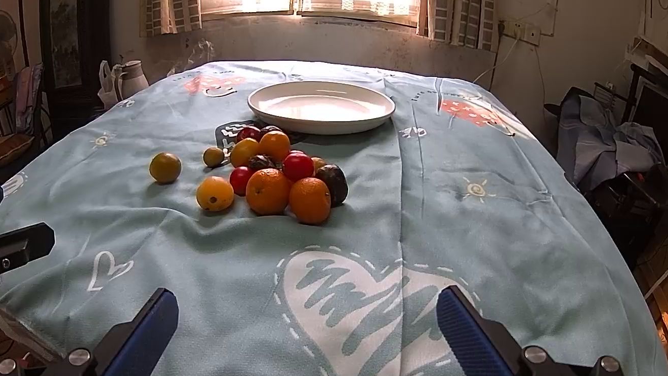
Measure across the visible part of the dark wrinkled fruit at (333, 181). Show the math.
Real span ≈ 4.1 cm
Opposite edges: (324, 165), (344, 201)
Span in pixels = √((344 - 324)² + (201 - 165)²) = 41 px
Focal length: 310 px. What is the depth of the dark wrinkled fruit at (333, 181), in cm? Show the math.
Depth = focal length × real span / span in pixels = 310 × 4.1 / 41 = 31.0 cm
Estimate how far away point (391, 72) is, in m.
0.826
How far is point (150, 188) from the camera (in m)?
0.346
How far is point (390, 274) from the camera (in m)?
0.232
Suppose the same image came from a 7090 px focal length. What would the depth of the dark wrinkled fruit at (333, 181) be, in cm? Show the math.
Depth = focal length × real span / span in pixels = 7090 × 4.1 / 41 = 709.0 cm
